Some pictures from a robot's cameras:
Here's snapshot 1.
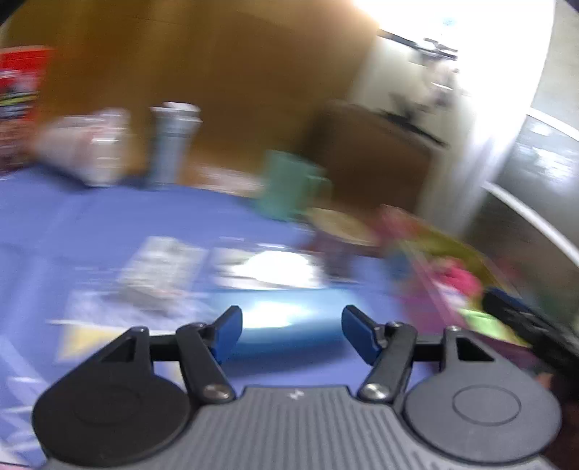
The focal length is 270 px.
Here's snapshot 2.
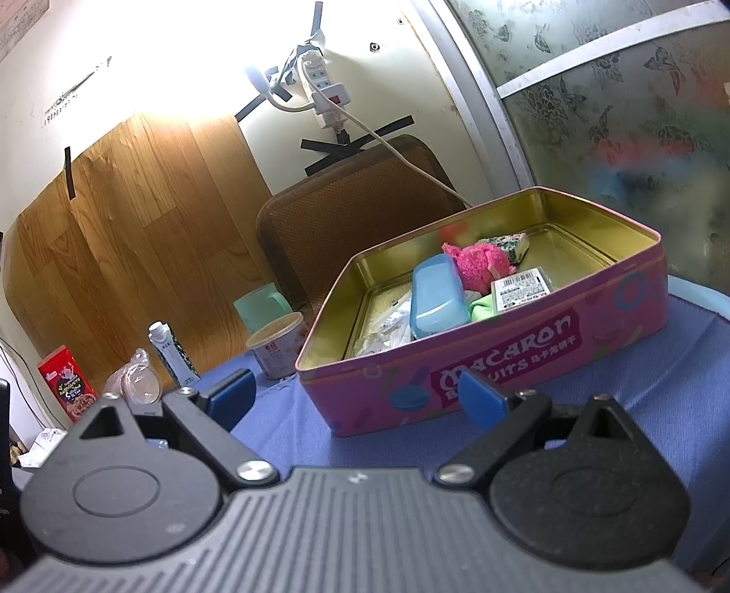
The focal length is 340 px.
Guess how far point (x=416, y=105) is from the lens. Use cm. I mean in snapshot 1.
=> 52.0 centimetres
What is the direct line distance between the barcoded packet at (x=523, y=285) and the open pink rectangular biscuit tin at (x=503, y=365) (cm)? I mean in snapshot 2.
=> 9.5 centimetres
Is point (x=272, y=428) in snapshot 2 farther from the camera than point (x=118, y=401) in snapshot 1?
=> yes
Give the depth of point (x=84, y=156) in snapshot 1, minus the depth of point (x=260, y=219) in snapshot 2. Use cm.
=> -34.4 centimetres
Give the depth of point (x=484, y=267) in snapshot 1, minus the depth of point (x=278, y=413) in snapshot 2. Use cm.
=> 19.9 centimetres
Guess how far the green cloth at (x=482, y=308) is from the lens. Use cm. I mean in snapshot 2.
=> 28.7 centimetres
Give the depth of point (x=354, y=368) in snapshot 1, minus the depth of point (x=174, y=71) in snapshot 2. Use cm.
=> -28.4 centimetres
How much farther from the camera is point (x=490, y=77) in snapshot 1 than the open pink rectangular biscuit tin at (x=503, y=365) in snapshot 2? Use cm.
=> 30.5 centimetres
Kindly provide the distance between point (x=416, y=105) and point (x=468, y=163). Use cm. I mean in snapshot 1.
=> 27.9 centimetres
